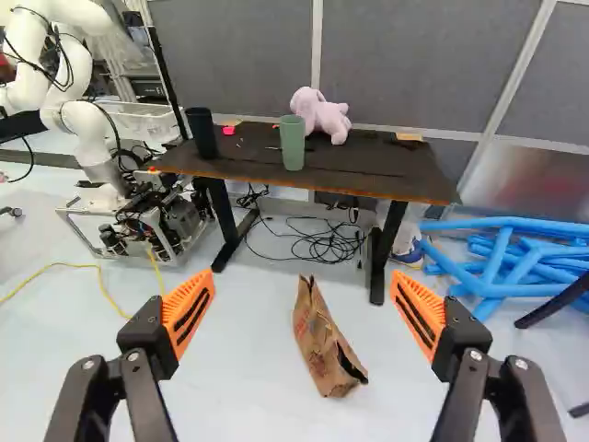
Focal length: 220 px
Q: Find the floor. Give the pixel, then the depth in centimeters.
A: (248, 368), 89 cm
Q: Can you tell how far the point at (339, 153) is from the camera? Roughly is fine. Reply in plain English.
A: 91 cm from the camera.
